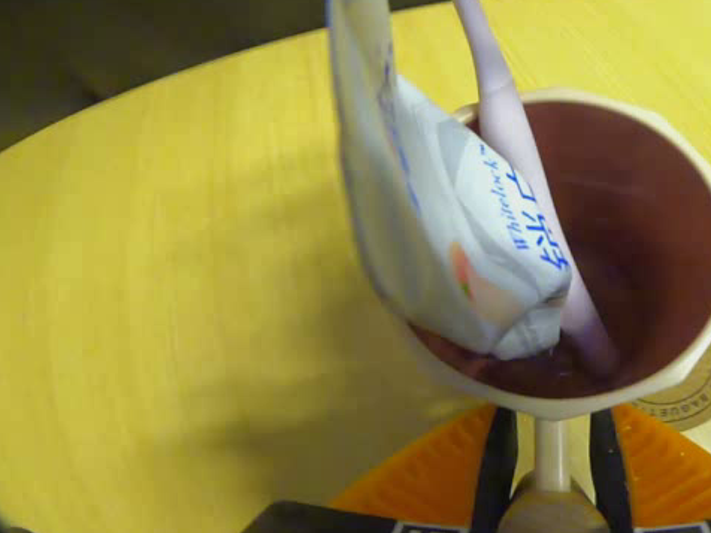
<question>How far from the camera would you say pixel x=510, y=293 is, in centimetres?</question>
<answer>Close to 8.5 cm.</answer>
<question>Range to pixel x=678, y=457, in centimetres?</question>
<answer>Maybe 8.7 cm.</answer>
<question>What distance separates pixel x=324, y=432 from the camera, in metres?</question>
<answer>The depth is 0.226 m.</answer>
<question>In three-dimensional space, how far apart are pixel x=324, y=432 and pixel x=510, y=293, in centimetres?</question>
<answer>It comes to 17.2 cm.</answer>
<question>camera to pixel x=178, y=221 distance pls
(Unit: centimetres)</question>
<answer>The depth is 30.2 cm.</answer>
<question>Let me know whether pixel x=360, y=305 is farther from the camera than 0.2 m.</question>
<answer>yes</answer>
